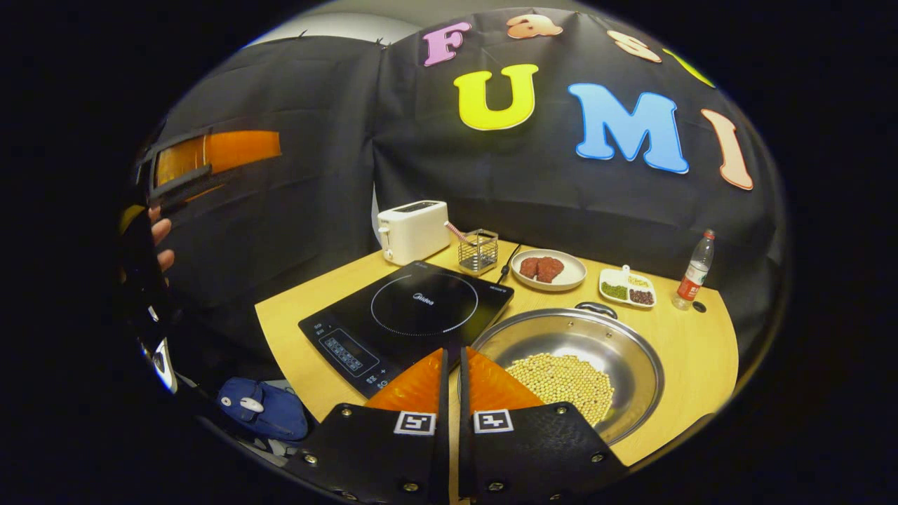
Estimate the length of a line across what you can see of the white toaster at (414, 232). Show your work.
True span ≈ 20.3 cm
Opposite edges: (380, 241), (444, 225)
Span in pixels = √((444 − 380)² + (241 − 225)²) = 66 px
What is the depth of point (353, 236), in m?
1.138
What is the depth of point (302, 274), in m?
1.029
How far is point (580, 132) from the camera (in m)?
0.485
